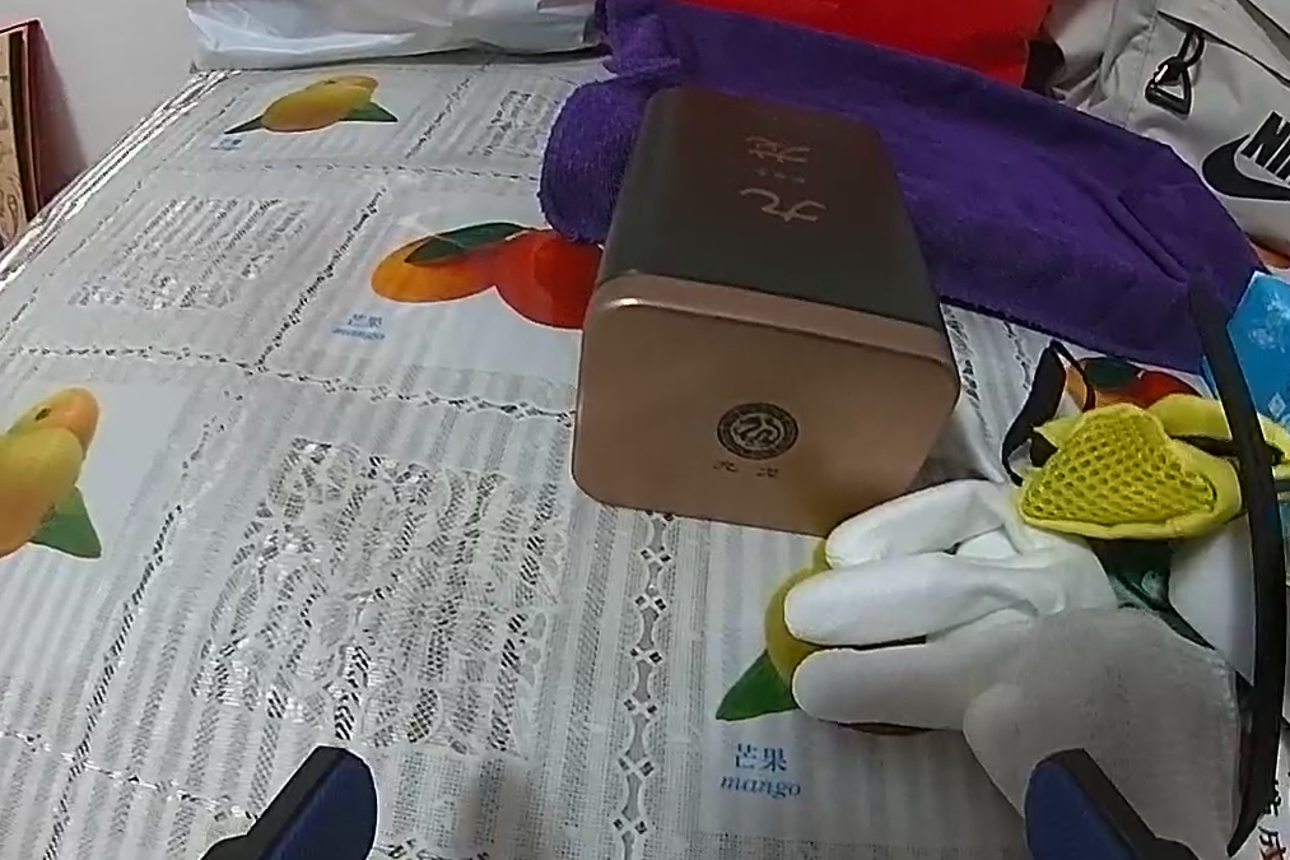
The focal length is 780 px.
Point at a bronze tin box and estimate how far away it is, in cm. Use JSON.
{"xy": [768, 362], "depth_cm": 15.7}
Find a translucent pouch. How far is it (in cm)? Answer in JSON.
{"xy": [1112, 706], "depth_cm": 14.2}
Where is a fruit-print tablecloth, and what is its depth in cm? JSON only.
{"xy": [233, 540], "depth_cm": 16.5}
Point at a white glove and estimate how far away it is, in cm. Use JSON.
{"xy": [921, 604], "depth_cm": 16.7}
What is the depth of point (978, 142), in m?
0.391
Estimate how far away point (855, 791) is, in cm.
15.8
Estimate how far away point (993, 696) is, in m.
0.151
